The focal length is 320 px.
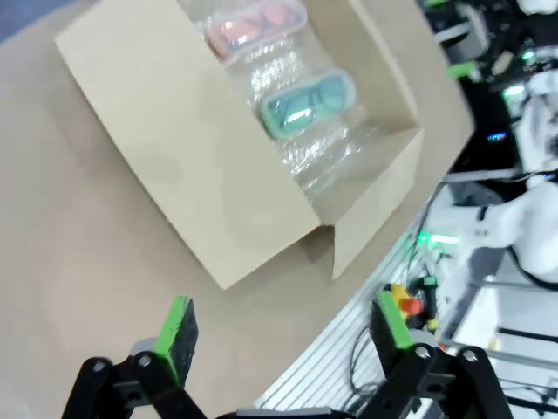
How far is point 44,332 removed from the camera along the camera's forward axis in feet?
0.883

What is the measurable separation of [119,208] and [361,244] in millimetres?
325

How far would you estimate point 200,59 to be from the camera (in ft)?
0.905

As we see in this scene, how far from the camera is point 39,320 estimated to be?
0.267 m

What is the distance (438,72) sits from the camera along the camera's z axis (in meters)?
0.673

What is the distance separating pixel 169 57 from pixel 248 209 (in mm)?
173

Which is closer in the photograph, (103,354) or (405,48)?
(103,354)

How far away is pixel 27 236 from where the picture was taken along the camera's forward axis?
26.6 centimetres

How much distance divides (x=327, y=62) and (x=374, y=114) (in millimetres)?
118

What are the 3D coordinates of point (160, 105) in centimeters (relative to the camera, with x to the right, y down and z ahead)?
(-11.4, -10.5, 28.0)

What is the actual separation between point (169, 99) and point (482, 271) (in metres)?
2.573

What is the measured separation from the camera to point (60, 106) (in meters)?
0.284

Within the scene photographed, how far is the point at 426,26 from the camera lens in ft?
2.191

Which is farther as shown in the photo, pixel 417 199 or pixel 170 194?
pixel 417 199

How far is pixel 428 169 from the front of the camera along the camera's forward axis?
623 mm

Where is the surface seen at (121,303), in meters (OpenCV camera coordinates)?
(-0.178, 0.101, 0.321)

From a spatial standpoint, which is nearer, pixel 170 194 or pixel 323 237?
pixel 170 194

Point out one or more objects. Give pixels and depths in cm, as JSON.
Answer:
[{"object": "teal case", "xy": [307, 101], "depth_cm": 40.9}, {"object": "pink case", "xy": [255, 23], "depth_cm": 38.0}]
